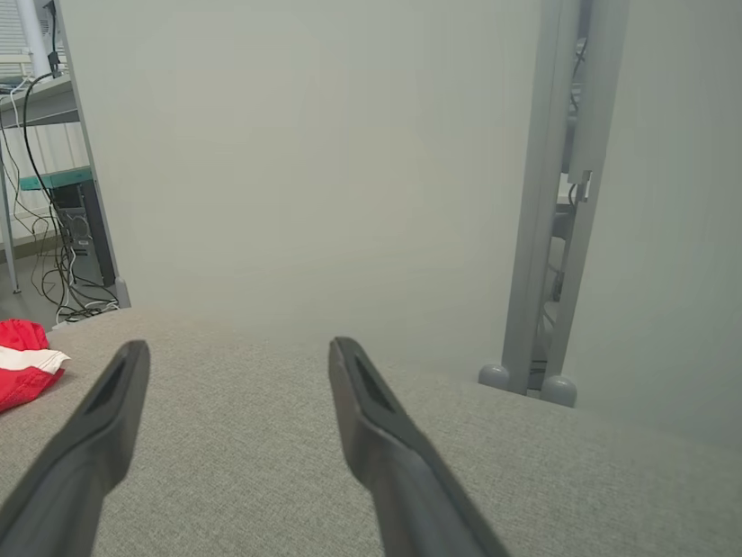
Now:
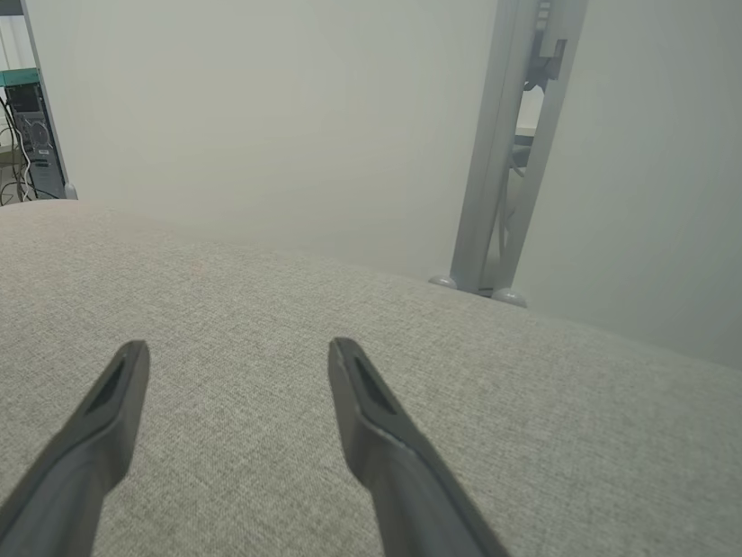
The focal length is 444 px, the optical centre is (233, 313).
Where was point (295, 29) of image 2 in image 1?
[343, 155]
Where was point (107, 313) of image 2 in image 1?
[256, 443]
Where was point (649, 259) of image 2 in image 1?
[689, 349]
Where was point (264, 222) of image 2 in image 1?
[315, 314]
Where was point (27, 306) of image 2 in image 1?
[182, 436]
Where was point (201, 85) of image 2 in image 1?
[253, 197]
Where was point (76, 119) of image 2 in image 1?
[129, 221]
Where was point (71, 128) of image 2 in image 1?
[123, 229]
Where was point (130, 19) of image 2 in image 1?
[186, 142]
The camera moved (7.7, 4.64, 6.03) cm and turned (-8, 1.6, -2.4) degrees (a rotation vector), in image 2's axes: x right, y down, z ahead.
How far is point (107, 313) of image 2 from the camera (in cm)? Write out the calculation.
In image 1: (256, 443)
Lens distortion: small
Corrected for the turn = (256, 443) rotated by (8, -1.6, 2.4) degrees = (239, 378)
Shift in x = 239 − 107 = 132 px
Pixels from centre = 239 − 233 = 6 px
Depth = (focal length × move right − pixels from centre × move ahead) / shift = (444 × 7.7 − 6 × 6.03) / 132 = (3418.8 − 36.18) / 132 = 3382.62 / 132 = 25.6 cm
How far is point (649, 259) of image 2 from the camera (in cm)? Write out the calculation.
In image 1: (689, 349)
Lens distortion: too large to triangulate
Estimated depth ≈ 42.1 cm
